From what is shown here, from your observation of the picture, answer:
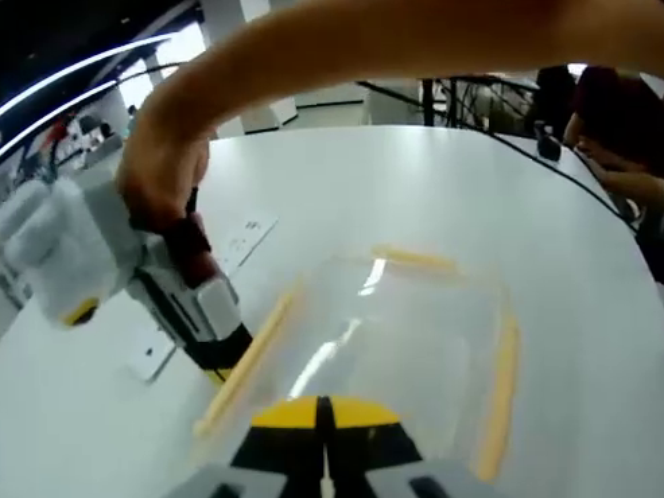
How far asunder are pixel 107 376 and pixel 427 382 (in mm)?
342

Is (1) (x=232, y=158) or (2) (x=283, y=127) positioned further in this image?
(2) (x=283, y=127)

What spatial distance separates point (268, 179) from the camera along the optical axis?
539 mm

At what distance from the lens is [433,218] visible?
13.92 inches

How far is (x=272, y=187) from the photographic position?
504 mm

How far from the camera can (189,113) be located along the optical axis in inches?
4.58

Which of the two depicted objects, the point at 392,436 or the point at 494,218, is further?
the point at 494,218

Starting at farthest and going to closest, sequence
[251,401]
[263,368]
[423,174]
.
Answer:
[423,174], [263,368], [251,401]

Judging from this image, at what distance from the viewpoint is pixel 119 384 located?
221 millimetres

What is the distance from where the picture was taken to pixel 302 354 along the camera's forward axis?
0.23m

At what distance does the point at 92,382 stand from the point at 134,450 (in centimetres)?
12.7

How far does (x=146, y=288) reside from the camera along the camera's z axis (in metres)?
0.15

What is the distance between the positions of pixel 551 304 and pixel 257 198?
45.9cm

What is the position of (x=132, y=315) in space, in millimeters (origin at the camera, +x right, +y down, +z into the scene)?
(-265, 85, 303)

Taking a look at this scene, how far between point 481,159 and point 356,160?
0.816 ft

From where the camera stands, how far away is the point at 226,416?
7.56 inches

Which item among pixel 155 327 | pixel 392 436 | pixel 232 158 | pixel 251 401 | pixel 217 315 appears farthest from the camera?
pixel 232 158

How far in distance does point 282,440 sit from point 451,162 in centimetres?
52.3

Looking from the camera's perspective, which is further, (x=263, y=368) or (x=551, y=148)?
(x=551, y=148)

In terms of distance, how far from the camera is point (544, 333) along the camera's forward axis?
0.648 feet

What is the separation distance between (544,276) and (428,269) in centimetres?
13.7

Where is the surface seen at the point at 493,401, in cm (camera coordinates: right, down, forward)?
(12.4, 11.3, 16.7)

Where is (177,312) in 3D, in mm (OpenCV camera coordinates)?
(-91, 37, 146)
